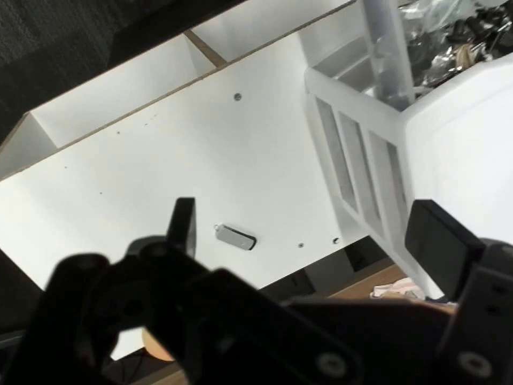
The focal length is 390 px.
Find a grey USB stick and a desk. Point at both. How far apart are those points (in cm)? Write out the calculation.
Grey USB stick: at (235, 237), depth ≈ 48.6 cm
Desk: at (206, 161), depth ≈ 43.2 cm
Difference in the image plane ≈ 9.7 cm
Depth difference = 48.6 - 43.2 = 5.4 cm
Straight-line distance = sqrt(difference in the image plane^2 + depth difference^2) = sqrt(9.7^2 + 5.4^2) = 11.1 cm
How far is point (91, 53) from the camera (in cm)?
108.0
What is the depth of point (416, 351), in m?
0.080
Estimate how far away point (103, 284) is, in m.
0.099
